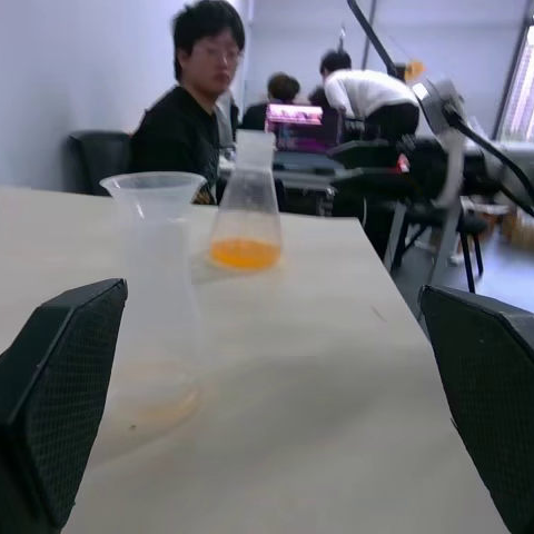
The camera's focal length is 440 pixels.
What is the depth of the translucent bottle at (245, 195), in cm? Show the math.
True size ≈ 15.9 cm
Edge pixels: (245, 130), (245, 269)
Size in the image = 269 − 130 = 139 px
Distance from the camera = focal length × true size ÷ size in the image = 440 × 15.9 ÷ 139 = 50.3 cm
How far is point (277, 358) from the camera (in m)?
0.344
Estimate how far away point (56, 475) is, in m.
0.066
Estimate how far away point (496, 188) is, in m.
0.388
